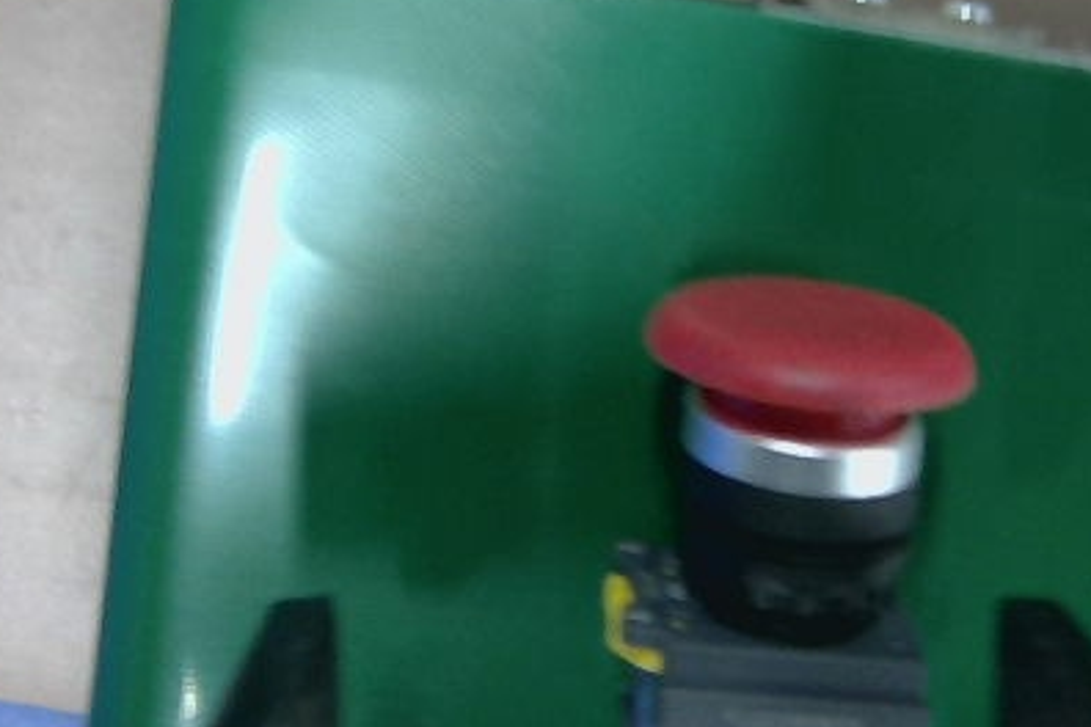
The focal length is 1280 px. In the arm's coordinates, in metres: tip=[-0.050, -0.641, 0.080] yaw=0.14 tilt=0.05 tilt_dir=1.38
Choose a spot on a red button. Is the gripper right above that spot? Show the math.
Red button: at (805, 359)
Going straight down, the gripper lands at: (674, 604)
Error right in the image ≈ 0.017 m
Error up in the image ≈ 0.035 m
Image right, in the arm's axes = (cos(yaw), sin(yaw)) = (cos(0.14), sin(0.14)) = (0.990, 0.140)
Image up, in the arm's axes = (-sin(yaw), cos(yaw)) = (-0.140, 0.990)
Move = error right · image right + error up · image up = 0.017 · (0.990, 0.140) + 0.035 · (-0.140, 0.990) = (0.012, 0.037) m
Target = tip + move = (-0.050, -0.641) + (0.012, 0.037) = (-0.038, -0.604) m
Distance to move = √(0.012² + 0.037²) = 0.039 m
Lined up (within 0.02 m)? 0.039 ≥ 0.02, so no
